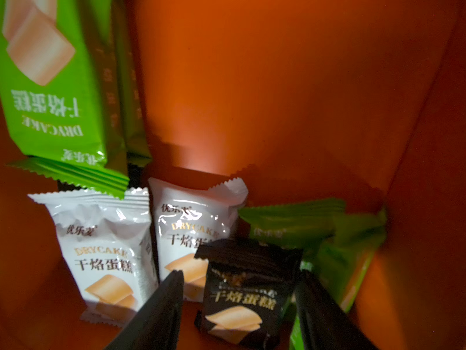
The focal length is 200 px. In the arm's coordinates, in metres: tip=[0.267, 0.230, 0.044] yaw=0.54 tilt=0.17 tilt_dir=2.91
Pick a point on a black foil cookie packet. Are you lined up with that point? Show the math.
Black foil cookie packet: pixel (252, 270)
Where the gripper would land: (237, 283)
Gap right in the picture ~ 0.007 m
Gap up in the picture ~ 0.011 m
Picture right, in the arm's axes = (cos(yaw), sin(yaw)) = (cos(0.54), sin(0.54)) = (0.858, 0.514)
Picture up, in the arm's axes = (-sin(yaw), cos(yaw)) = (-0.514, 0.858)
Move = gap right * picture right + gap up * picture up = 0.007 * (0.858, 0.514) + 0.011 * (-0.514, 0.858) = (0.000, 0.013) m
Target = tip + move = (0.267, 0.230) + (0.000, 0.013) = (0.267, 0.243) m
Distance to move = sqrt(0.000**2 + 0.013**2) = 0.013 m
Lined up (within 0.02 m)? 0.013 < 0.02, so yes
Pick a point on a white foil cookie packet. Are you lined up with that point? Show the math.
White foil cookie packet: pixel (103, 225)
Where the gripper would land: (237, 283)
Gap right in the picture ~ -0.068 m
Gap up in the picture ~ 0.023 m
Picture right, in the arm's axes = (cos(yaw), sin(yaw)) = (cos(0.54), sin(0.54)) = (0.858, 0.514)
Picture up, in the arm's axes = (-sin(yaw), cos(yaw)) = (-0.514, 0.858)
Move = gap right * picture right + gap up * picture up = -0.068 * (0.858, 0.514) + 0.023 * (-0.514, 0.858) = (-0.070, -0.015) m
Target = tip + move = (0.267, 0.230) + (-0.070, -0.015) = (0.197, 0.215) m
Distance to move = sqrt((-0.070)**2 + (-0.015)**2) = 0.072 m
Lined up (within 0.02 m)? 0.072 >= 0.02, so no
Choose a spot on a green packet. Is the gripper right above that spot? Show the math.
Green packet: pixel (49, 40)
Where the gripper would land: (237, 283)
Gap right in the picture ~ -0.066 m
Gap up in the picture ~ 0.097 m
Picture right, in the arm's axes = (cos(yaw), sin(yaw)) = (cos(0.54), sin(0.54)) = (0.858, 0.514)
Picture up, in the arm's axes = (-sin(yaw), cos(yaw)) = (-0.514, 0.858)
Move = gap right * picture right + gap up * picture up = -0.066 * (0.858, 0.514) + 0.097 * (-0.514, 0.858) = (-0.106, 0.049) m
Target = tip + move = (0.267, 0.230) + (-0.106, 0.049) = (0.161, 0.279) m
Distance to move = sqrt((-0.106)**2 + 0.049**2) = 0.117 m
Lined up (within 0.02 m)? 0.117 >= 0.02, so no
